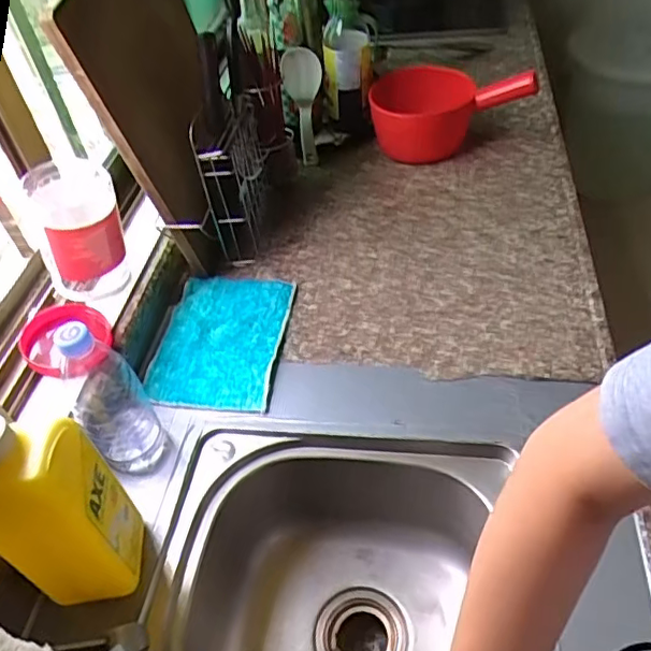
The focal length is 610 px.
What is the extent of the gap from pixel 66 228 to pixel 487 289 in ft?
1.780

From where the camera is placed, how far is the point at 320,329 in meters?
0.817

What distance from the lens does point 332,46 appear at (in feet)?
3.210

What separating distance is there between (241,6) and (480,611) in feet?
3.474

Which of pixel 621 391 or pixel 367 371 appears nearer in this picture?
pixel 621 391

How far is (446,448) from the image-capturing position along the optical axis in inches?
27.01

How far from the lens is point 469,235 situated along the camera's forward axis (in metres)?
0.911

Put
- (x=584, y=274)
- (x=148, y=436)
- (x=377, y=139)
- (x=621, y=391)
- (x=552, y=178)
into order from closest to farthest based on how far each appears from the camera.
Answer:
1. (x=621, y=391)
2. (x=148, y=436)
3. (x=584, y=274)
4. (x=552, y=178)
5. (x=377, y=139)

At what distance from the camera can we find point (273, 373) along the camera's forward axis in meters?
0.755

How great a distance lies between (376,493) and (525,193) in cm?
52.1

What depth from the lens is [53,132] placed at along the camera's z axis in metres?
0.925

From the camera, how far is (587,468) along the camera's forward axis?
321mm

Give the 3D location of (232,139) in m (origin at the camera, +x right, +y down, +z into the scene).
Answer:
(-0.124, -0.249, 0.811)

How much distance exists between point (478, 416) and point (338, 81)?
0.637 metres

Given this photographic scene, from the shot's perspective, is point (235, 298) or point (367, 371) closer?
point (367, 371)

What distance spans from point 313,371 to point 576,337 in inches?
13.02

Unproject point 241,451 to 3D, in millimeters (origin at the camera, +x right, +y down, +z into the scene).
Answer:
(-98, 147, 705)

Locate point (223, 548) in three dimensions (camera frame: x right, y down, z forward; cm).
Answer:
(-13.8, 30.2, 82.4)

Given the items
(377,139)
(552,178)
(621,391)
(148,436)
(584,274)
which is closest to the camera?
(621,391)

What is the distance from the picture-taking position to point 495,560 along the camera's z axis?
34.9cm

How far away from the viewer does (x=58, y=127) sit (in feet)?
3.009

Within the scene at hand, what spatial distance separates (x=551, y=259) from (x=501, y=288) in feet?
0.304

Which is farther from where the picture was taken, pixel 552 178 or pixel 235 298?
pixel 552 178
